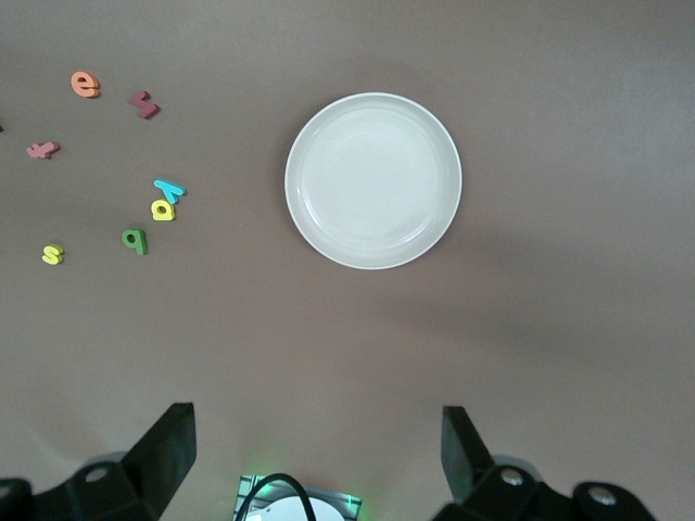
Prompt: Distance of point x=164, y=268 from the lens? Tell me briefly.
Response: That's 54.3 cm.

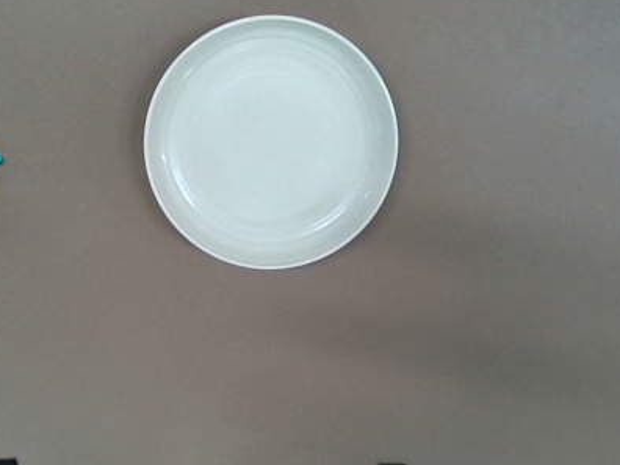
Prompt: Distance of point x=234, y=243 from the lens? Tell me briefly.
Response: That's 51.1 cm.

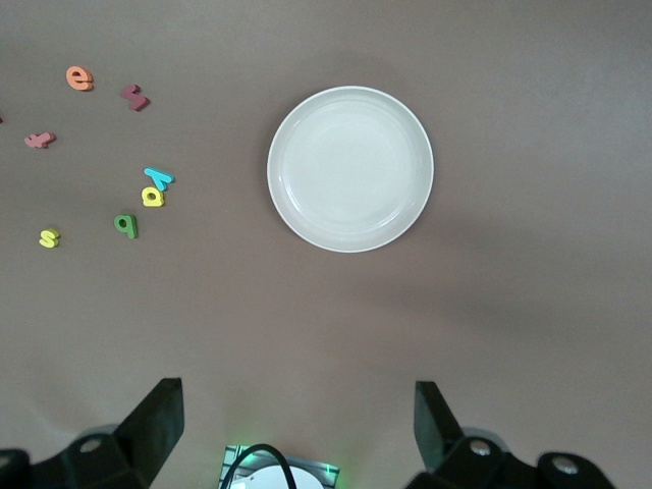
Prompt: Distance of point x=458, y=130 from the lens? Tell me briefly.
Response: That's 47.4 cm.

